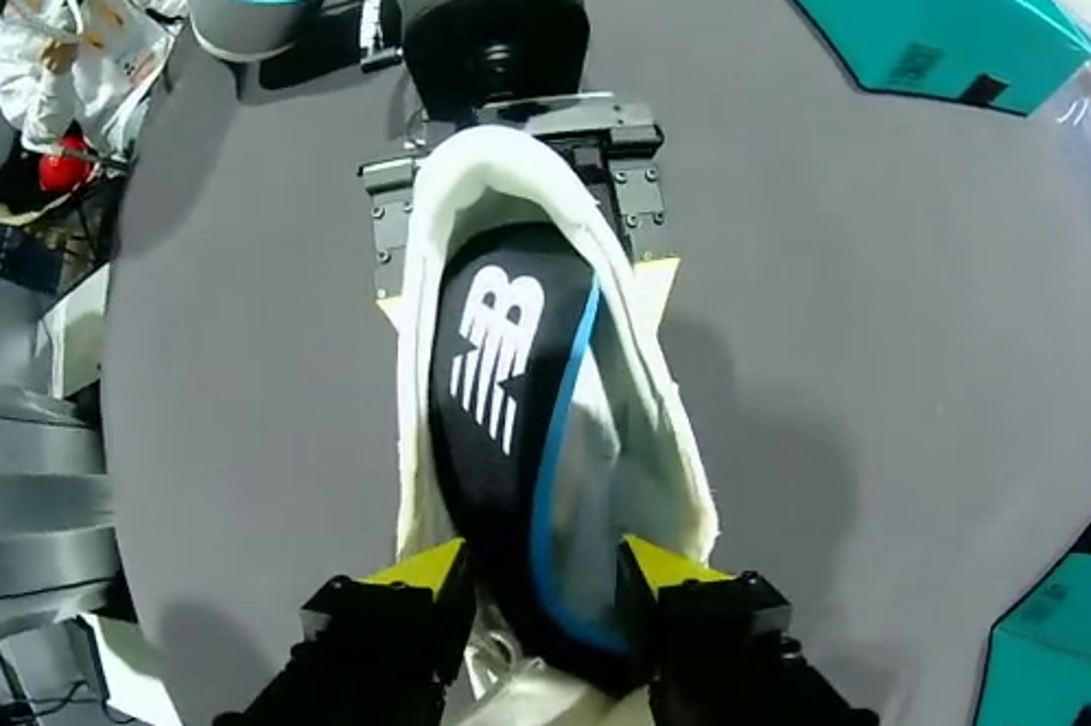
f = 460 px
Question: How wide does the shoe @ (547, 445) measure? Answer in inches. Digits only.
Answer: 3.2

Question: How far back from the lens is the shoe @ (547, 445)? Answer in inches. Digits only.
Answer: 4.9

